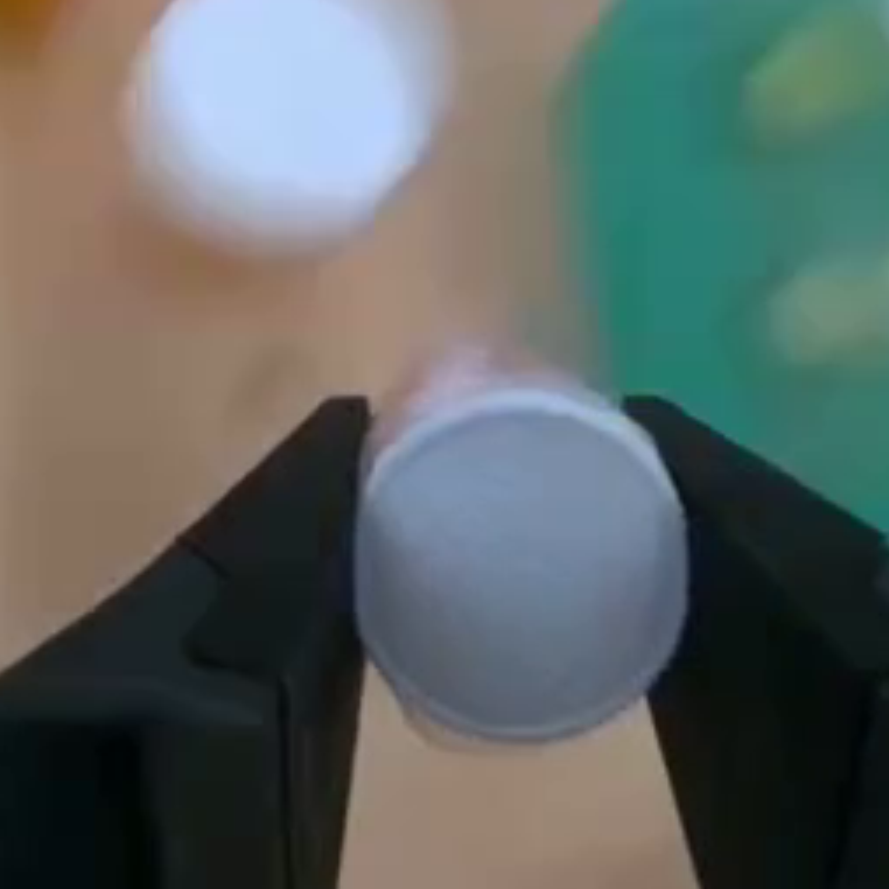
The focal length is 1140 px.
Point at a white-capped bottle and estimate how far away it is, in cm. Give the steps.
Pixel: (516, 558)
Endpoints: (355, 549), (687, 549)
Span in the image = 687 - 355 = 332 px
Actual span ~ 2.4 cm
Depth = focal length * actual span / span in the image = 1140 * 2.4 / 332 = 8.2 cm
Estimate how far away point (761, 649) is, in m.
0.070
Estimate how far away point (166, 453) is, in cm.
21.8
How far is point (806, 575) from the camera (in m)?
0.074
